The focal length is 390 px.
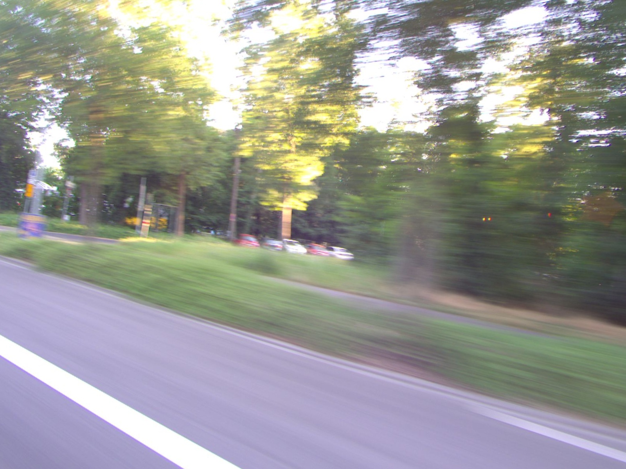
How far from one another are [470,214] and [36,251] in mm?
12905

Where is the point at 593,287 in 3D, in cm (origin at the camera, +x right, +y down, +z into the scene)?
(1138, 209, 1548)

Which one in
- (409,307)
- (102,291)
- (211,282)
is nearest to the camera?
(409,307)

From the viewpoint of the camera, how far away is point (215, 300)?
6.94m

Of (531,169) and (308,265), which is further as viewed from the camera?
(308,265)

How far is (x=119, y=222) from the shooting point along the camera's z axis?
3769cm

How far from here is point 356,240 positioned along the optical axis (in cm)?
2107

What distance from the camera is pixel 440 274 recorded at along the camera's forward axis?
44.9 ft

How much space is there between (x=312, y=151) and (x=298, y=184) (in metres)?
18.4

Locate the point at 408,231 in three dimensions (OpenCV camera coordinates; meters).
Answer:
(1.44, -0.04, 5.82)

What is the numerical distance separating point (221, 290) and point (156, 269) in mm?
2212

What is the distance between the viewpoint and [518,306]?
13.4m

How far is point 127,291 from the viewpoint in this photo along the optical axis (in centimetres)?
788

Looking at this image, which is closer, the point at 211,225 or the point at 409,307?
the point at 409,307

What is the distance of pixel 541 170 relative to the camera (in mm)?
6225

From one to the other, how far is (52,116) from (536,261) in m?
15.6

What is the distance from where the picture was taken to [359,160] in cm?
765

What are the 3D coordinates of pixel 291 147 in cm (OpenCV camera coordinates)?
(-39, -154, 711)

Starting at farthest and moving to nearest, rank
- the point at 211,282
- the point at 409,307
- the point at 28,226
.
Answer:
the point at 28,226, the point at 211,282, the point at 409,307

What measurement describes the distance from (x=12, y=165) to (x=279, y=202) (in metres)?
30.7

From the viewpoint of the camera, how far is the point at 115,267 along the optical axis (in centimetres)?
901

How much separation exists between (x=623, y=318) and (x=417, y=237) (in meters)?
11.7

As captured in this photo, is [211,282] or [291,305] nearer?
[291,305]
